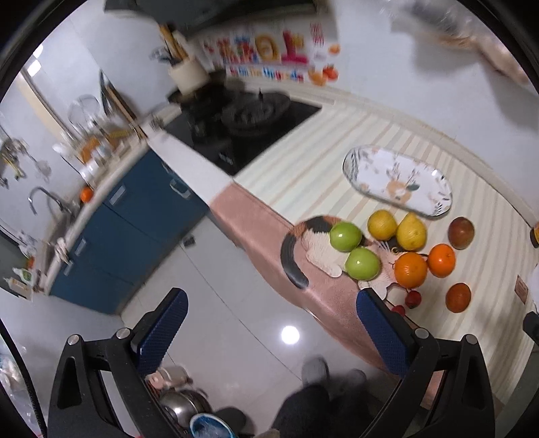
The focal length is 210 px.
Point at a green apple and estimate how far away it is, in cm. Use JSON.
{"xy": [345, 236], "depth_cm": 33.5}
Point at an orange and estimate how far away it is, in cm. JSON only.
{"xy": [410, 267], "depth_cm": 27.5}
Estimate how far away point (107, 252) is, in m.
0.972
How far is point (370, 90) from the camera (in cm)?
45.4
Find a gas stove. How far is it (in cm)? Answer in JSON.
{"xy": [229, 126], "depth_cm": 61.0}
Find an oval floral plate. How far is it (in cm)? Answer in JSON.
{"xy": [405, 181], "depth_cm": 38.8}
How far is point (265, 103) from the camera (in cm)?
62.0
